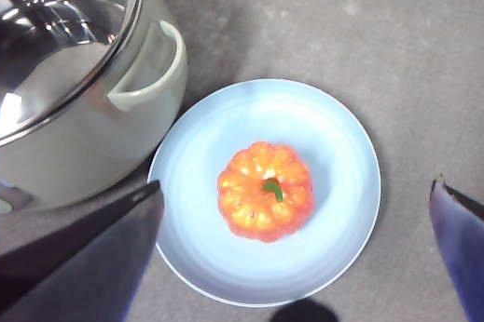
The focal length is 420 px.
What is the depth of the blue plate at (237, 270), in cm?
36.8
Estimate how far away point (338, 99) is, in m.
0.424
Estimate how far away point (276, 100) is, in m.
0.413
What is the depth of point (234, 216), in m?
0.320
